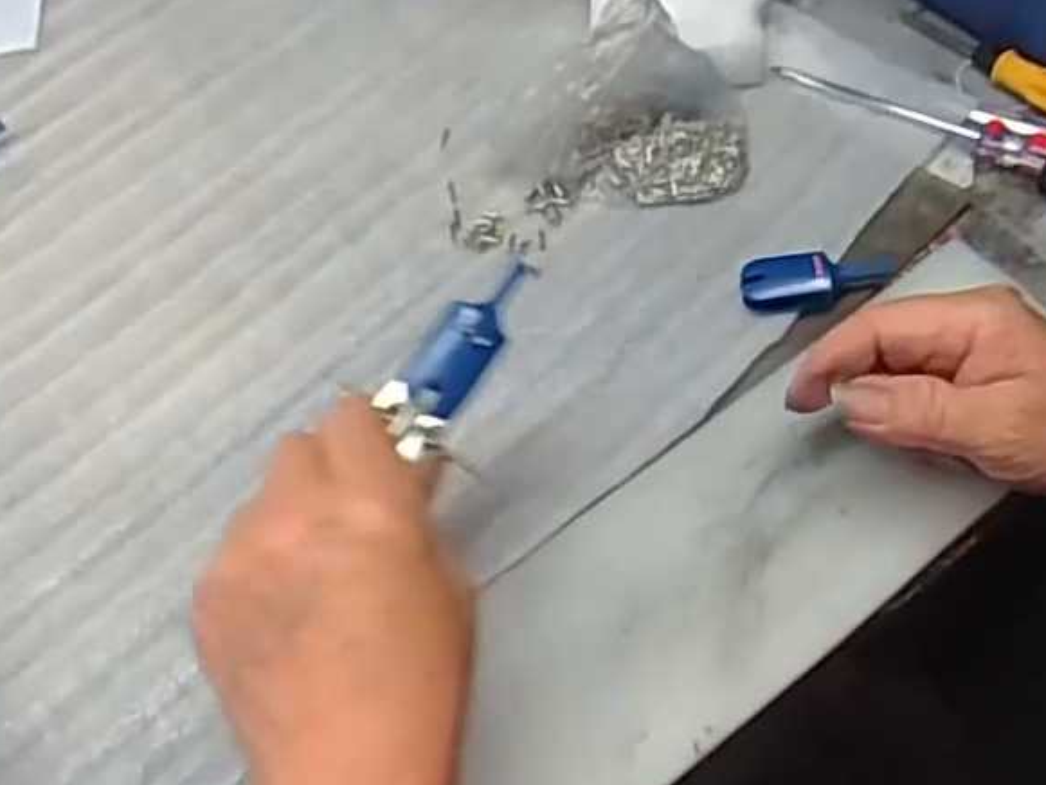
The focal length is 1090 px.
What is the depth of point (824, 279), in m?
0.430
